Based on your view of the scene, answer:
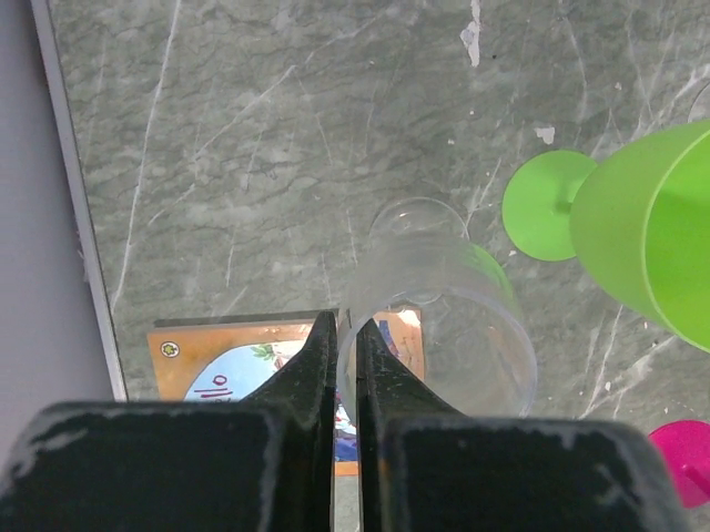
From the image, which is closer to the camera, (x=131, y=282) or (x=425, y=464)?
(x=425, y=464)

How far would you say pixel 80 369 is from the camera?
1.103ft

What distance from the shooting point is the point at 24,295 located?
0.962 ft

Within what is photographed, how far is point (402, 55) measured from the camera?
0.923 feet

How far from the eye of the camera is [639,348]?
1.026 feet

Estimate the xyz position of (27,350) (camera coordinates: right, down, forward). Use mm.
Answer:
(-221, 55, 291)

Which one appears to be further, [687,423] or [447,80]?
[687,423]

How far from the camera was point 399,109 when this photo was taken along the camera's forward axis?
28.8cm

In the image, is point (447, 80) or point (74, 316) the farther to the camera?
point (74, 316)

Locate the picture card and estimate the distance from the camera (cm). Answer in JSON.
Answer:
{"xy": [211, 344], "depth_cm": 31.7}

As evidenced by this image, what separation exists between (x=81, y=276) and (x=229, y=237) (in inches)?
5.35

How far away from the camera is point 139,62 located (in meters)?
0.289

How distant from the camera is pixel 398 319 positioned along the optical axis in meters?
0.306

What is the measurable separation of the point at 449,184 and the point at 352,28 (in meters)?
0.120

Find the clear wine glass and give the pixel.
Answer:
(466,333)

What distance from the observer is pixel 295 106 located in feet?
0.953

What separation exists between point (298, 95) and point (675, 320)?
24.4 centimetres

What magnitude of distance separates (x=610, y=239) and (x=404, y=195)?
0.158 metres

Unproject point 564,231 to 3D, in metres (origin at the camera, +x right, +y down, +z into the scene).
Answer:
(0.144, -0.026, 0.295)
